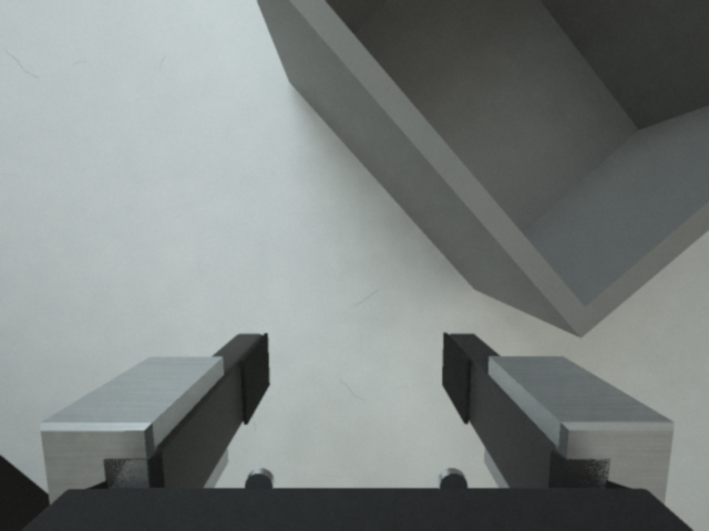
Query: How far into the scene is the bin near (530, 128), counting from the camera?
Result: Around 0.175 meters.
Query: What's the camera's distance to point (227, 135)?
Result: Around 0.175 meters.
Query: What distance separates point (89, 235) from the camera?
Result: Around 0.180 meters.
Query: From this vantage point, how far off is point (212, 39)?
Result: Around 0.169 meters.
